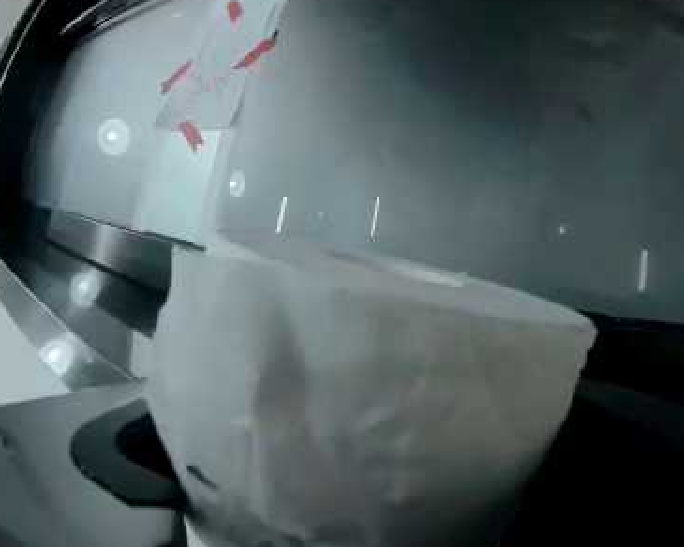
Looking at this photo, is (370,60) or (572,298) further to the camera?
(370,60)

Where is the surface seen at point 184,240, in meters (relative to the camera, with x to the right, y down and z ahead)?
(-0.283, -0.054, 0.476)

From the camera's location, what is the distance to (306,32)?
1.309ft

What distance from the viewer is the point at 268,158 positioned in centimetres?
42.0

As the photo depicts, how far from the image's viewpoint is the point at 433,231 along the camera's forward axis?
349 millimetres

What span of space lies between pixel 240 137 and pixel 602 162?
559 mm

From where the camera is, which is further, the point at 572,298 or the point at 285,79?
the point at 285,79

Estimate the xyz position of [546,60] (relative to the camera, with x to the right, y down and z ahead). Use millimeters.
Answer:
(298, -307, 283)

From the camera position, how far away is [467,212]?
0.335 m

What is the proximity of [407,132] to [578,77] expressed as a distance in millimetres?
278

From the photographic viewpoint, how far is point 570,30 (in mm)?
262

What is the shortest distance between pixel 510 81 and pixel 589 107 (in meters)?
0.123

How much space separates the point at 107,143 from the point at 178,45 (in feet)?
1.004

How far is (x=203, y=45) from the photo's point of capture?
18.78 inches

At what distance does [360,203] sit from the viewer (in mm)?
377

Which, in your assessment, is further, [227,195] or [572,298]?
[227,195]

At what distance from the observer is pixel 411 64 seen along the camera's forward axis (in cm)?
34.7
